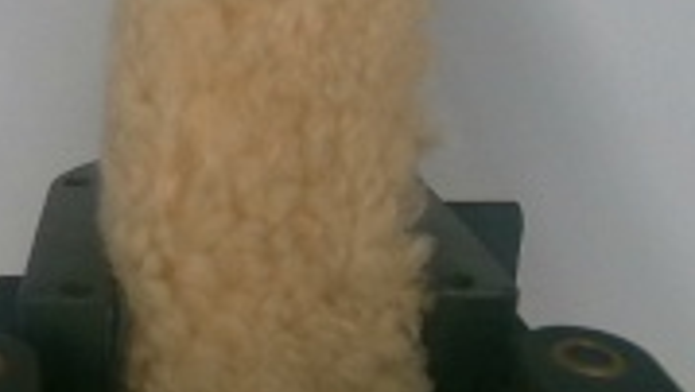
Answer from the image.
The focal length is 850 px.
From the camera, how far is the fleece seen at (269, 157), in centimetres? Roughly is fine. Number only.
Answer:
8
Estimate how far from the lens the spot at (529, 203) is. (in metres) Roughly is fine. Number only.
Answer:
0.26
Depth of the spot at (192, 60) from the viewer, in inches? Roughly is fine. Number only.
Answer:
3
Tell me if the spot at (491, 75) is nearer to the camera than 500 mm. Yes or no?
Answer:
Yes.
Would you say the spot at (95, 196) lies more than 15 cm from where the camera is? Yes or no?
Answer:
No.
